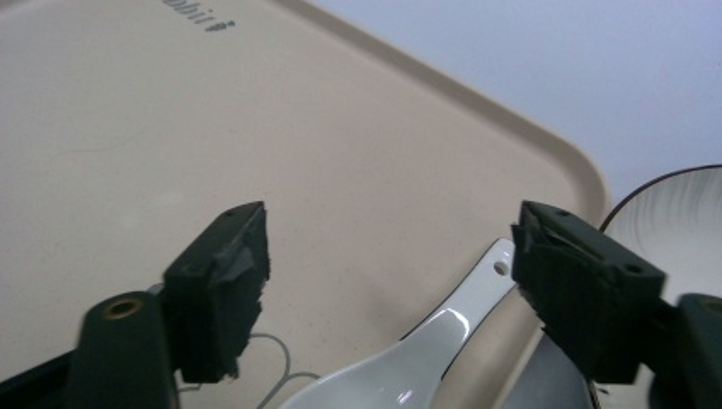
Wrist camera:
Query: i need the depth for the spot at pixel (680, 167)
Reply in plain English.
Result: Its depth is about 195 millimeters.
Query: i need the depth for the spot at pixel (702, 242)
Reply in plain English.
Result: Its depth is about 160 millimeters.
Query: i need the depth for the spot at pixel (96, 217)
Reply in plain English.
Result: Its depth is about 168 millimeters.
Query: i need the depth for the spot at pixel (433, 360)
Reply in plain English.
Result: Its depth is about 136 millimeters.
Query: i need the depth for the spot at pixel (458, 339)
Reply in plain English.
Result: Its depth is about 141 millimeters.
Query: i need the depth for the spot at pixel (435, 152)
Reply in plain English.
Result: Its depth is about 192 millimeters.
